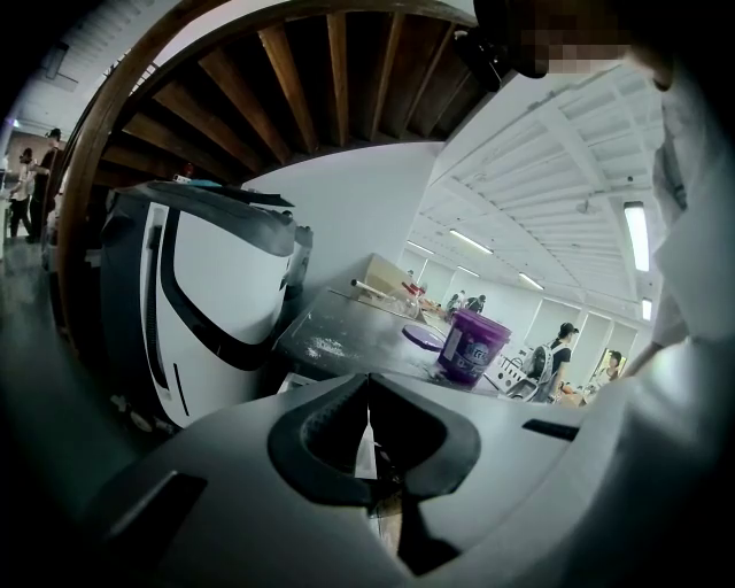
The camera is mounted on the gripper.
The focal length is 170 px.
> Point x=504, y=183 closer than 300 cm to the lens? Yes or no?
Yes
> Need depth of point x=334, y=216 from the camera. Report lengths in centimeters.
152.9 cm
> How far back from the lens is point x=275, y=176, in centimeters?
134.9 cm
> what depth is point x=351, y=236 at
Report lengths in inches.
63.0 in
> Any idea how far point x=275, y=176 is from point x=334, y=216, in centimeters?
70.4 cm
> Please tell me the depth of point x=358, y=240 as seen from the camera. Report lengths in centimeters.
162.1 cm
